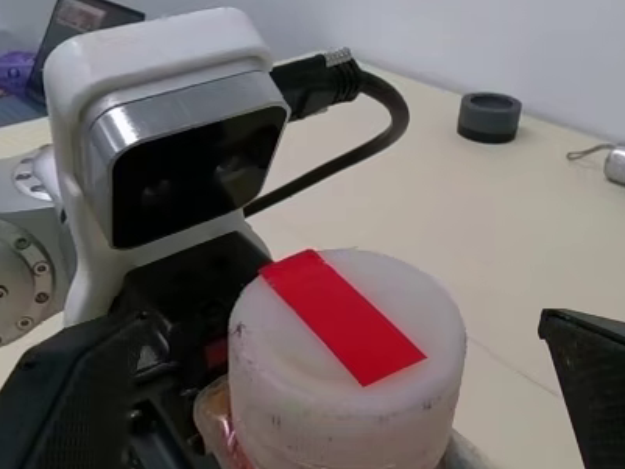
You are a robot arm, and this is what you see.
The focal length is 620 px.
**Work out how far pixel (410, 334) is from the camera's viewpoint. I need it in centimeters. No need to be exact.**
10 centimeters

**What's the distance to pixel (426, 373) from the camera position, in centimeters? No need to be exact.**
10 centimeters

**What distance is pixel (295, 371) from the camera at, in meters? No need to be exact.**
0.10 meters

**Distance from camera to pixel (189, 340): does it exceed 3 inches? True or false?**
True

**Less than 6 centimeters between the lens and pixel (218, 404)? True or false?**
False

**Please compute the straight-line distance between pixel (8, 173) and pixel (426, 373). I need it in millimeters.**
180 millimeters

